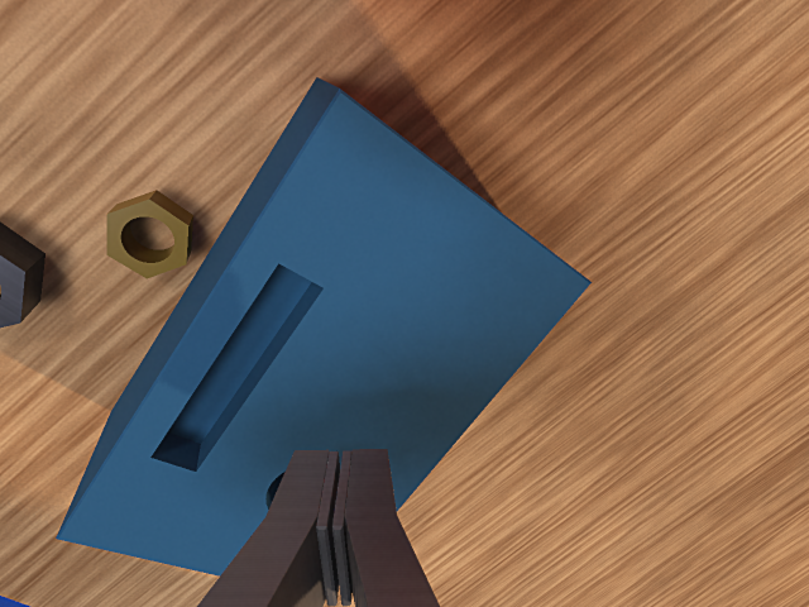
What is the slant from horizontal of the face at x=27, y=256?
around 90 degrees
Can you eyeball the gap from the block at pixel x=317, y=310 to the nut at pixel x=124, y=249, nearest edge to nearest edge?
around 0.004m
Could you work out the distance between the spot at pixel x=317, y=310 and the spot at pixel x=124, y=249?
around 0.061m
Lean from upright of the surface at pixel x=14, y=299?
around 90 degrees
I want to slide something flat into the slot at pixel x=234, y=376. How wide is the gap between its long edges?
around 0.011m
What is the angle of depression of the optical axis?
around 60 degrees
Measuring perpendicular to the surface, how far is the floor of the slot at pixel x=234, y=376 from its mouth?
around 0.010m
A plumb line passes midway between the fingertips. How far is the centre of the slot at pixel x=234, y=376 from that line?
around 0.028m
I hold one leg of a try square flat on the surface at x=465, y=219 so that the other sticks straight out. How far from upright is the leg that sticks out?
around 0 degrees
